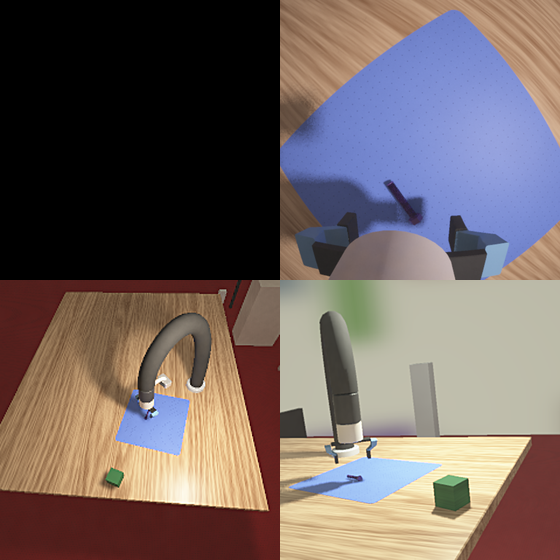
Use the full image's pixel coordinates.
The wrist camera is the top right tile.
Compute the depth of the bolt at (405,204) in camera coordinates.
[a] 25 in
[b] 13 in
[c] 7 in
[c]
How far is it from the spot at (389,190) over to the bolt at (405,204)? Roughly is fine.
1 in
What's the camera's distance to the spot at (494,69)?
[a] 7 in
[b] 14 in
[a]
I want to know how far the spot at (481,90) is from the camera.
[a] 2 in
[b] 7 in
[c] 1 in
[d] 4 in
[b]
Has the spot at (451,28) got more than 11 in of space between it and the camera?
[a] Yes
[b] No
[b]
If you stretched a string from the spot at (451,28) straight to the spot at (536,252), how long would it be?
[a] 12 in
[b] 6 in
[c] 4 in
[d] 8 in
[a]
